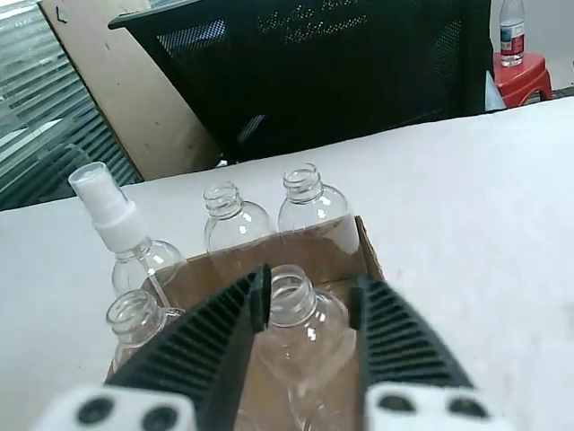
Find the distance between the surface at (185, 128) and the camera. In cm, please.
183.0 cm
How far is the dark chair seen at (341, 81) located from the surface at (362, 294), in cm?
56.0 cm
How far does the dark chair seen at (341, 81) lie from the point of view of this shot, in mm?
624 mm
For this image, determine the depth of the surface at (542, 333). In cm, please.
24.1 cm
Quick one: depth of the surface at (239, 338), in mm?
108 mm
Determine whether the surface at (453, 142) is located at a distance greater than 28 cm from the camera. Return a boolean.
true
